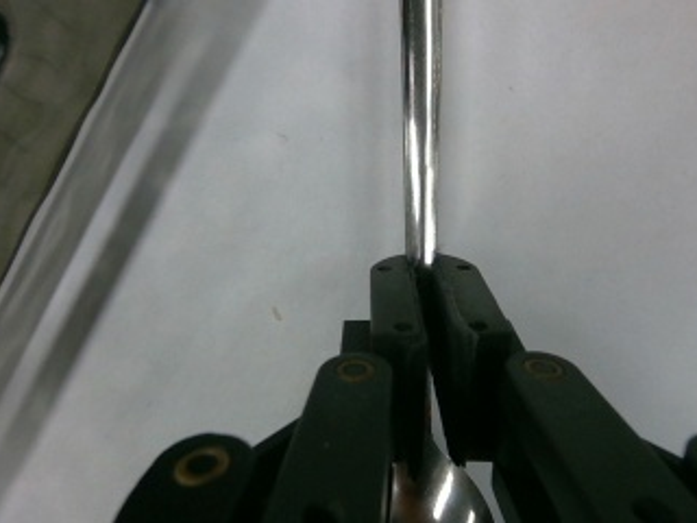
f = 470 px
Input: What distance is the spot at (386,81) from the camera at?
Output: 4.5 in
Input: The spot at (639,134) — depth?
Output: 4.4 in
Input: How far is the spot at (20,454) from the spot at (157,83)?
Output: 4.0 in
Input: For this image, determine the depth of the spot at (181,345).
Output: 4.8 in
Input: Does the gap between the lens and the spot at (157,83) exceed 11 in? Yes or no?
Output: No
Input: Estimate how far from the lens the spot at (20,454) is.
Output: 5.0 in
